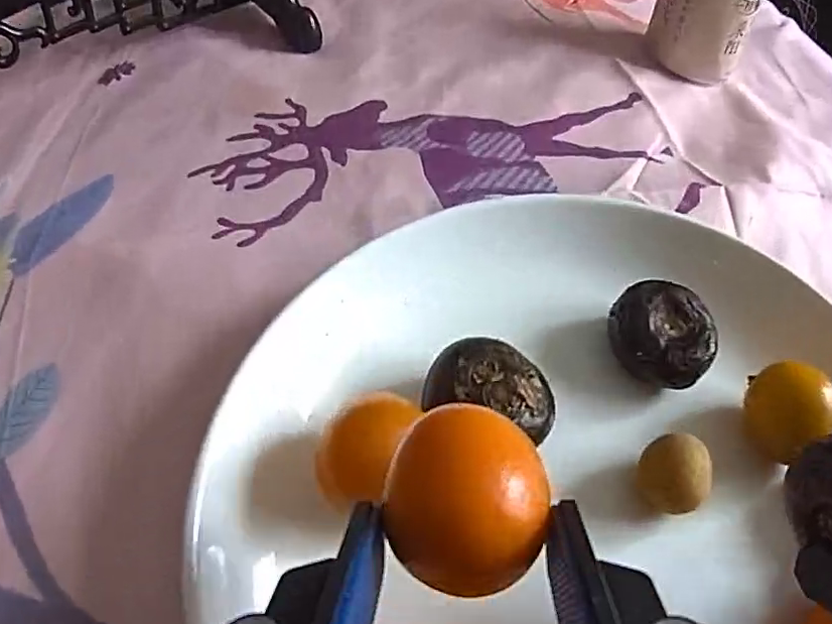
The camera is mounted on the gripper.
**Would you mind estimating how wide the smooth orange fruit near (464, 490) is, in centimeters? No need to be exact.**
3 cm.

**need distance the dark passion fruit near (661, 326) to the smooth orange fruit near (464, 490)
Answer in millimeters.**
126 mm.

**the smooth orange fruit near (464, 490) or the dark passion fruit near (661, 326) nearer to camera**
The smooth orange fruit.

